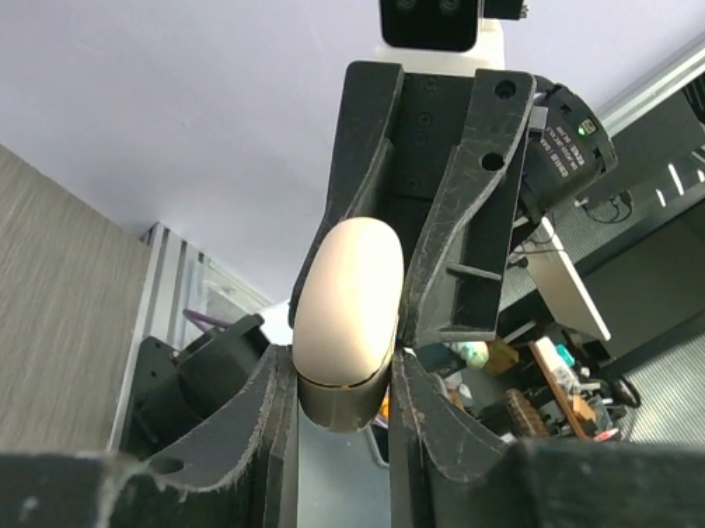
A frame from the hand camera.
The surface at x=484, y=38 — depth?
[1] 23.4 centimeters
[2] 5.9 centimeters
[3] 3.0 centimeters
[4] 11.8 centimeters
1
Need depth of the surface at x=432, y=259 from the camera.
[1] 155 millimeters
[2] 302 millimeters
1
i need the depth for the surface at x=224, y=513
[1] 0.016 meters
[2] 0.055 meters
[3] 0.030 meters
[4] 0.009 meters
2
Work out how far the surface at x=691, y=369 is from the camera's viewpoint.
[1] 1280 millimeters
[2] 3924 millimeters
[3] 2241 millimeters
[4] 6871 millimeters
2
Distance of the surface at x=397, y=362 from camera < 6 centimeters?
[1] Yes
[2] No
2
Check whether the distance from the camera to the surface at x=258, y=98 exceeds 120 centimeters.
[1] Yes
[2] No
2
